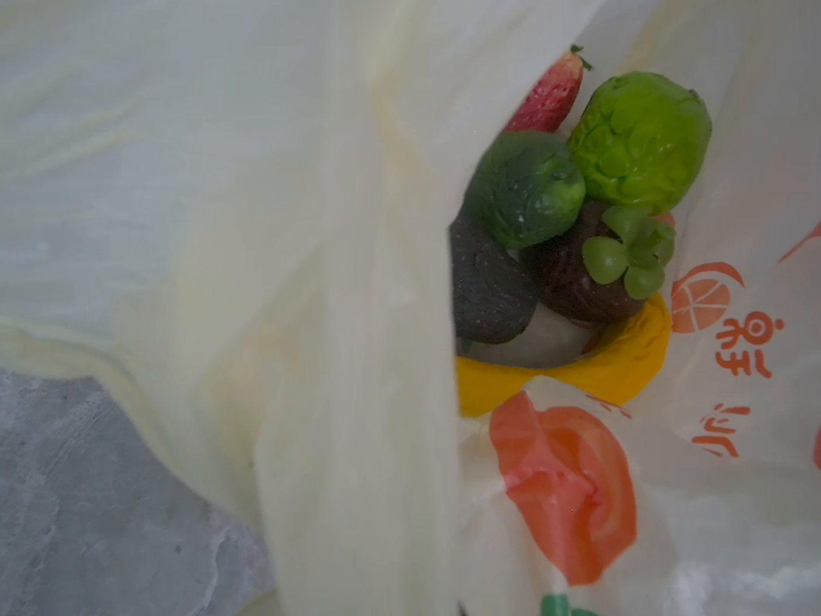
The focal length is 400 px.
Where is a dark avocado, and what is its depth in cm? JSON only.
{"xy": [493, 288], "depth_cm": 18.0}
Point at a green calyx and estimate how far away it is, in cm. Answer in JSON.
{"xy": [634, 256], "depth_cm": 18.1}
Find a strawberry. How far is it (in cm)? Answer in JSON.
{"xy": [548, 104], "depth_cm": 20.5}
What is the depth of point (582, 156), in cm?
19.6
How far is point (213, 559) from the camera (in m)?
0.17
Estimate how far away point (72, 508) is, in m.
0.17
